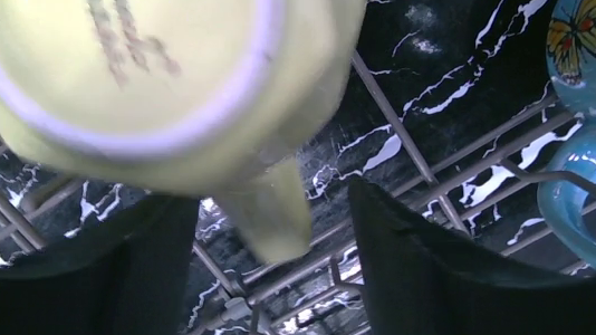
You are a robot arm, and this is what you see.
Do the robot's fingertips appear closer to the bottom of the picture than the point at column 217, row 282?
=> No.
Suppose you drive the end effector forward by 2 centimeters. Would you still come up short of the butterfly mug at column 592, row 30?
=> Yes.
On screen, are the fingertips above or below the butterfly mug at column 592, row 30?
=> Below.
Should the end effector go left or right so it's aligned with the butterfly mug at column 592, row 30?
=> right
